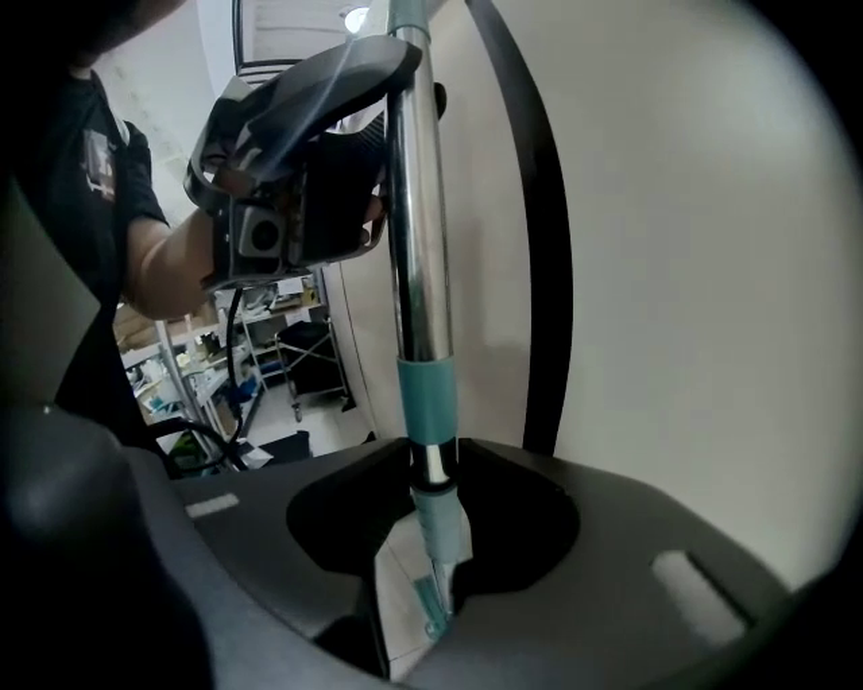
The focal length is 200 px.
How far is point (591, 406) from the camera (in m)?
0.109
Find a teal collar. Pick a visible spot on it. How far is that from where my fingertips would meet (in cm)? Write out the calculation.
Where the fingertips would meet: at (421, 437), depth ≈ 10.7 cm
Teal collar: at (428, 402), depth ≈ 8.5 cm
Ahead = object depth - fingertip depth = 8.5 - 10.7 = -2.2 cm
Right of the fingertips ≈ 0.4 cm
Down from the fingertips ≈ -2.7 cm
Straight-line distance = √(ahead² + right² + down²) = √((-2.2)² + 0.4² + (-2.7)²) = 3.5 cm
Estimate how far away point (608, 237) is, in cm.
7.8
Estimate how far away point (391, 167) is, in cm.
6.7
